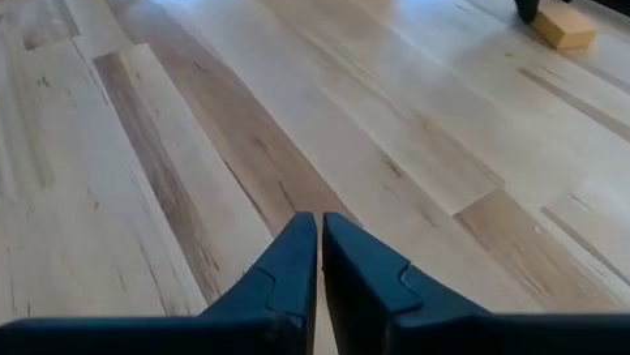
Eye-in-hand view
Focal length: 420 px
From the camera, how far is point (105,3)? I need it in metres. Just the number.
0.37
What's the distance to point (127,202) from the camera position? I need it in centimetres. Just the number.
23
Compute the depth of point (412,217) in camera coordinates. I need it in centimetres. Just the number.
23
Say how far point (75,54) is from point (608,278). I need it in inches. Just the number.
15
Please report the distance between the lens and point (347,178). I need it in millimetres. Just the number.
246
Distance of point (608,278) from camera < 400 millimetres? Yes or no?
Yes
